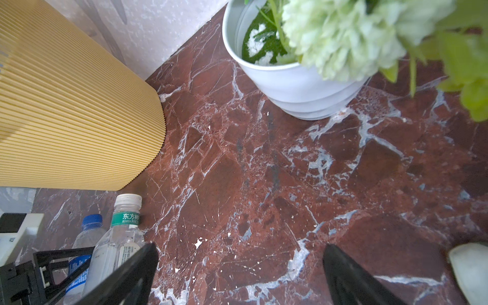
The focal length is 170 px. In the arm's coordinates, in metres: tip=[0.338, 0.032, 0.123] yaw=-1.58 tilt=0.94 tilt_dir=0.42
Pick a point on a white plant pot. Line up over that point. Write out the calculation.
White plant pot: at (310, 97)
Spot straight below the gripper: (287, 237)
Error right in the image: about 0.049 m
Error up in the image: about 0.103 m
Image right, in the arm's axes = (cos(yaw), sin(yaw)) = (cos(-1.58), sin(-1.58)) = (-0.009, -1.000)
Image up, in the arm's axes = (-sin(yaw), cos(yaw)) = (1.000, -0.009)
Move = error right * image right + error up * image up = 0.049 * (-0.009, -1.000) + 0.103 * (1.000, -0.009) = (0.103, -0.050) m
Target = tip + move = (0.338, 0.032) + (0.103, -0.050) = (0.441, -0.018) m
Length of the move = sqrt(0.103^2 + (-0.050)^2) = 0.114 m
Lined up already (within 0.02 m)? 0.114 >= 0.02, so no
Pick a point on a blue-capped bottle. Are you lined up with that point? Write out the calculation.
Blue-capped bottle: at (92, 233)
Spot straight below the gripper: (287, 237)
Error right in the image: about -0.357 m
Error up in the image: about 0.000 m
Image right, in the arm's axes = (cos(yaw), sin(yaw)) = (cos(-1.58), sin(-1.58)) = (-0.009, -1.000)
Image up, in the arm's axes = (-sin(yaw), cos(yaw)) = (1.000, -0.009)
Move = error right * image right + error up * image up = -0.357 * (-0.009, -1.000) + 0.000 * (1.000, -0.009) = (0.003, 0.357) m
Target = tip + move = (0.338, 0.032) + (0.003, 0.357) = (0.341, 0.389) m
Length of the move = sqrt(0.003^2 + 0.357^2) = 0.357 m
Lined up (within 0.02 m)? 0.357 >= 0.02, so no
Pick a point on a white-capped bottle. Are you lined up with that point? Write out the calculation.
White-capped bottle: at (122, 239)
Spot straight below the gripper: (287, 237)
Error right in the image: about -0.237 m
Error up in the image: about -0.006 m
Image right, in the arm's axes = (cos(yaw), sin(yaw)) = (cos(-1.58), sin(-1.58)) = (-0.009, -1.000)
Image up, in the arm's axes = (-sin(yaw), cos(yaw)) = (1.000, -0.009)
Move = error right * image right + error up * image up = -0.237 * (-0.009, -1.000) + (-0.006) * (1.000, -0.009) = (-0.004, 0.237) m
Target = tip + move = (0.338, 0.032) + (-0.004, 0.237) = (0.334, 0.269) m
Length of the move = sqrt((-0.004)^2 + 0.237^2) = 0.237 m
Lined up (within 0.02 m)? 0.237 >= 0.02, so no
